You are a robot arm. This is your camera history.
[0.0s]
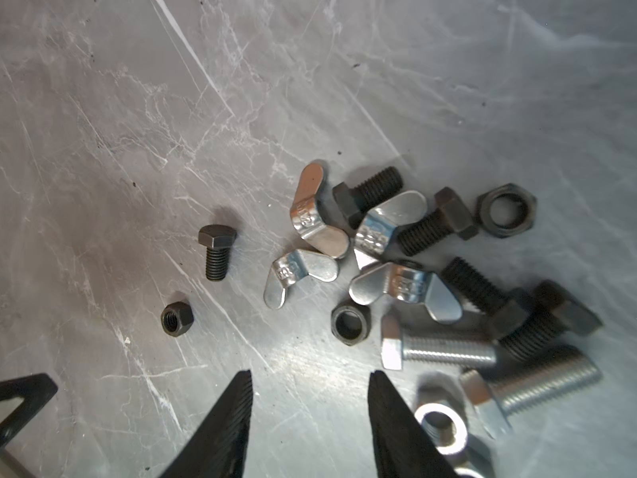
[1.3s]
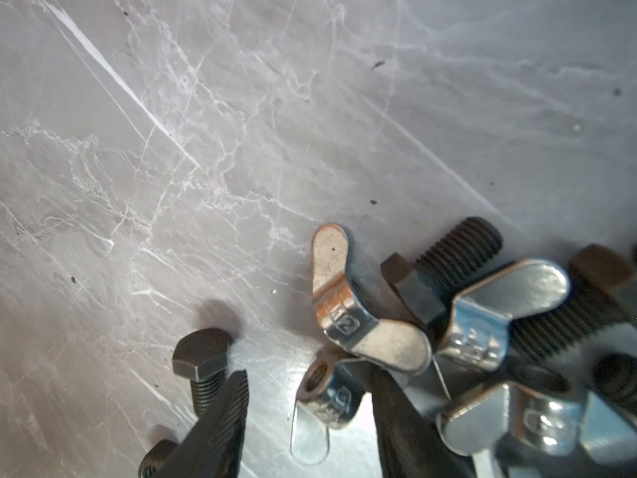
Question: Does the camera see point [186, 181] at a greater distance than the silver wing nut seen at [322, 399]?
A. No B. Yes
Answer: B. Yes

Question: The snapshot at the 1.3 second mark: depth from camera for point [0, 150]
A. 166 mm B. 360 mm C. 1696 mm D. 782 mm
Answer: A. 166 mm

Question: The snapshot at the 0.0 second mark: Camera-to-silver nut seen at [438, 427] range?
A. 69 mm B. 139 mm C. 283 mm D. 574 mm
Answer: B. 139 mm

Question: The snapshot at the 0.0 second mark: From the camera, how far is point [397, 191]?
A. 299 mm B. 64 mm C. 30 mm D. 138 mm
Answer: D. 138 mm

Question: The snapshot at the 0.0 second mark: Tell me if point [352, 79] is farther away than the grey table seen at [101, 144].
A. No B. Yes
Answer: A. No

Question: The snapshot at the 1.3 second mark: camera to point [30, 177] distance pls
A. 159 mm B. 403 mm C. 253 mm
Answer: A. 159 mm

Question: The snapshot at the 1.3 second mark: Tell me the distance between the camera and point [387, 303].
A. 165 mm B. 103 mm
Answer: B. 103 mm

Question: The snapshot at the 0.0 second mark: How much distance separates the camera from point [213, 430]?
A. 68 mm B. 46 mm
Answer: A. 68 mm

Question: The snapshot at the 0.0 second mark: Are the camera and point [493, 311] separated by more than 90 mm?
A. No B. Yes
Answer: B. Yes

